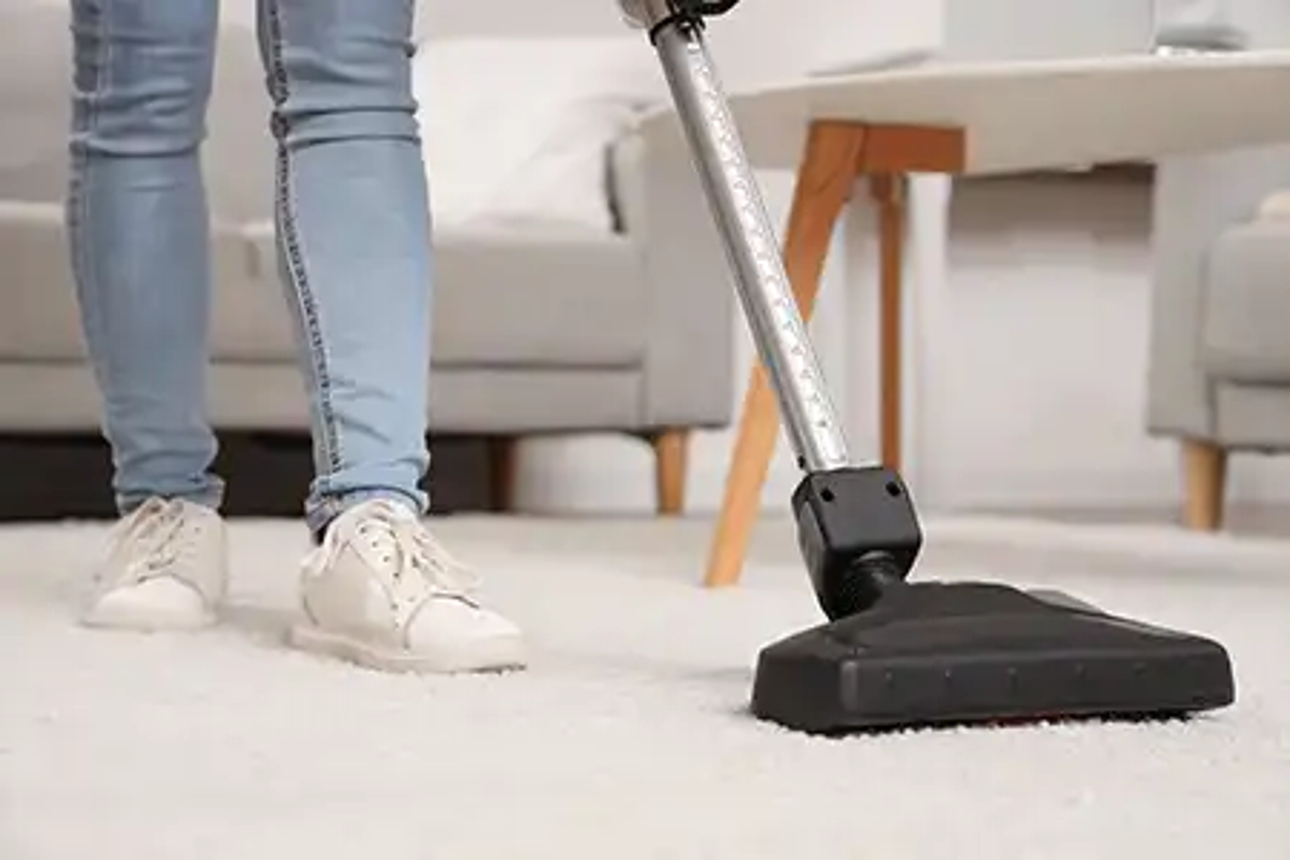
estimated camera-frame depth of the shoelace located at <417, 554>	2.17 meters.
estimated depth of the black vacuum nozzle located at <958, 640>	1.93 meters.
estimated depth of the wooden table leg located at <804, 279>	2.81 meters.
